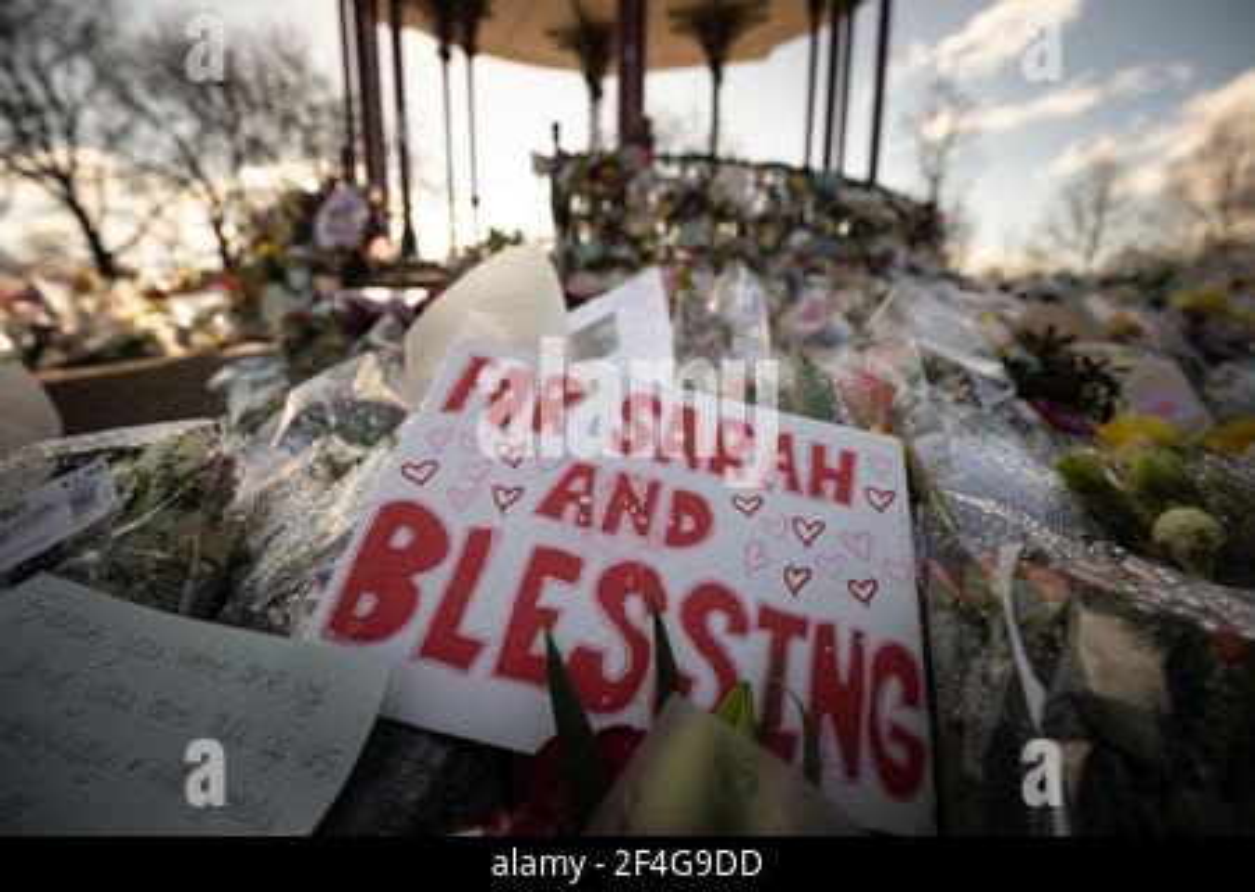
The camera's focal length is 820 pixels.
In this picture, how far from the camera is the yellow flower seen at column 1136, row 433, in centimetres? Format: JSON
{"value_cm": 68}
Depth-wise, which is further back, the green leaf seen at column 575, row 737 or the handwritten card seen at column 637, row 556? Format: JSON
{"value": "handwritten card"}
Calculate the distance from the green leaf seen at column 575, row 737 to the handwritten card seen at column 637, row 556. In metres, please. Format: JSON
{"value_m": 0.12}
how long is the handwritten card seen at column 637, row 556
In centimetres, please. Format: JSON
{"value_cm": 28}
